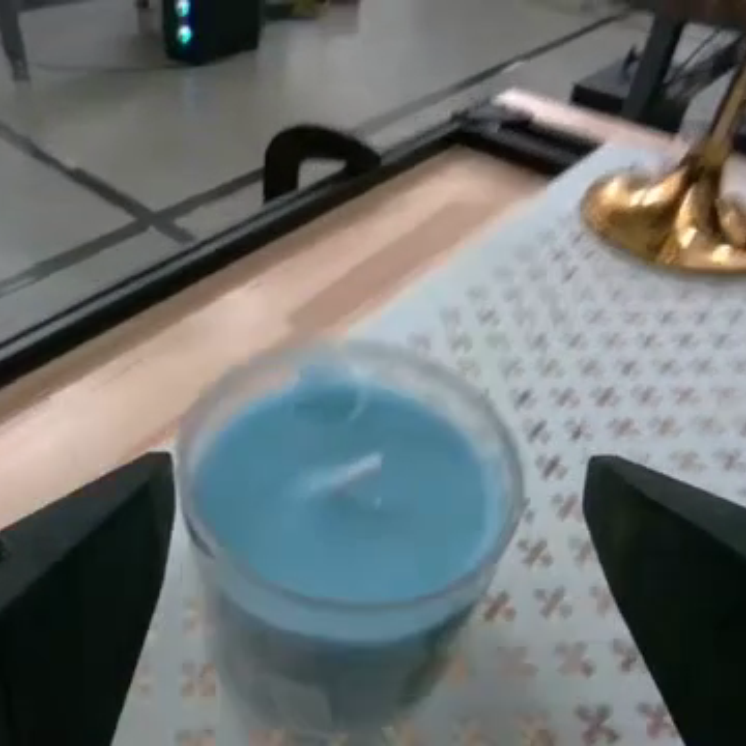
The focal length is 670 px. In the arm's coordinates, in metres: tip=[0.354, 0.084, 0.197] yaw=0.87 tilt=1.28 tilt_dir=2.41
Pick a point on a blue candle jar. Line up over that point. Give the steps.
Blue candle jar: at (347, 508)
Spot straight below the gripper: (382, 495)
Error right in the picture ≈ -0.007 m
Error up in the picture ≈ -0.007 m
Picture right, in the arm's axes = (cos(yaw), sin(yaw)) = (cos(0.87), sin(0.87)) = (0.645, 0.764)
Picture up, in the arm's axes = (-sin(yaw), cos(yaw)) = (-0.764, 0.645)
Move = error right × picture right + error up × picture up = -0.007 × (0.645, 0.764) + (-0.007) × (-0.764, 0.645) = (0.001, -0.010) m
Target = tip + move = (0.354, 0.084) + (0.001, -0.010) = (0.355, 0.074) m
Length of the move = √(0.001² + (-0.010)²) = 0.010 m
Lined up already (within 0.02 m)? 0.010 < 0.02, so yes
